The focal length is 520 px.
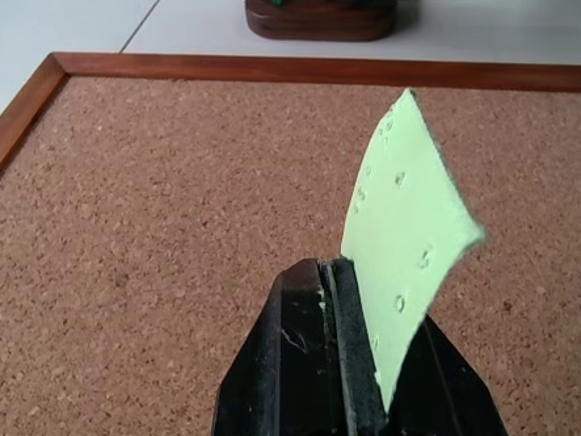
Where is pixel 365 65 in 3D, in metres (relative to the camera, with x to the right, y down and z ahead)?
(0.036, -0.074, 0.253)

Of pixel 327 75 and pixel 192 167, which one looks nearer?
pixel 192 167

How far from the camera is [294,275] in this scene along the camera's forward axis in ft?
0.275

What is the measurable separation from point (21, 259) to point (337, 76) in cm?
16.1

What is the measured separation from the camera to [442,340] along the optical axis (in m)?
0.071

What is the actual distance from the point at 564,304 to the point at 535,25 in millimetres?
163

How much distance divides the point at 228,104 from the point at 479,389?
20.4 cm

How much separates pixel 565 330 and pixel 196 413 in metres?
0.115

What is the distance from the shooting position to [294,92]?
0.816 ft

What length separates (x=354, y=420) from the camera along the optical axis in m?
0.059

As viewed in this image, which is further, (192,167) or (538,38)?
(538,38)

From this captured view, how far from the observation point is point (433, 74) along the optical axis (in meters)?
0.244

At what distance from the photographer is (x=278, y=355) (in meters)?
0.066

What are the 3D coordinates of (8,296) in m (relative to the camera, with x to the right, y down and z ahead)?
(-0.101, 0.028, 0.181)

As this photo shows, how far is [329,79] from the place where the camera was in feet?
0.830

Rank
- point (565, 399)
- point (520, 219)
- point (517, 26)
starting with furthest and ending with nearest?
1. point (517, 26)
2. point (520, 219)
3. point (565, 399)

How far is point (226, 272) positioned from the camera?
182 mm

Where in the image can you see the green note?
(405, 247)
